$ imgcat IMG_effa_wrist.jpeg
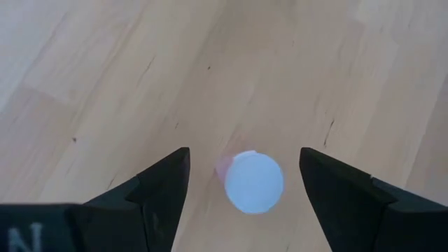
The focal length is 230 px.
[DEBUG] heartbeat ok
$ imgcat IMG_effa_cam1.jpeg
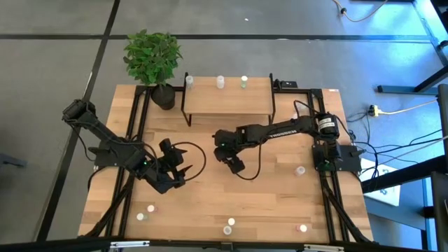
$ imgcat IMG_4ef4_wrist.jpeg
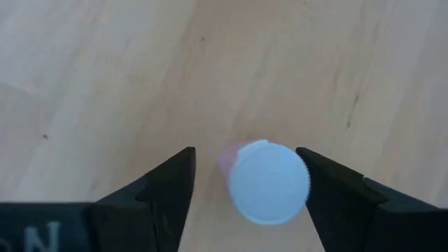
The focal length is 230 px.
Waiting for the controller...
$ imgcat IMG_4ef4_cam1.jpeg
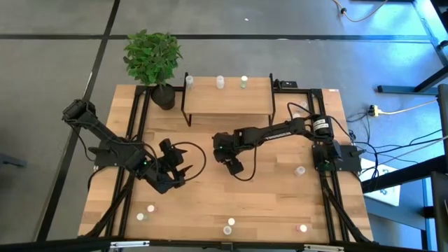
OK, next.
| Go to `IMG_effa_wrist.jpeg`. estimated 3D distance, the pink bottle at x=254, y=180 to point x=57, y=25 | 0.168 m |
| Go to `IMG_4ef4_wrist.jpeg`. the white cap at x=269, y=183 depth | 0.071 m |
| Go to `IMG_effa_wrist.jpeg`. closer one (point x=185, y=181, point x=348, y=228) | point x=348, y=228 |
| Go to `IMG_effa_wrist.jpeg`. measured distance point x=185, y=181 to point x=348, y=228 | 0.064 m |
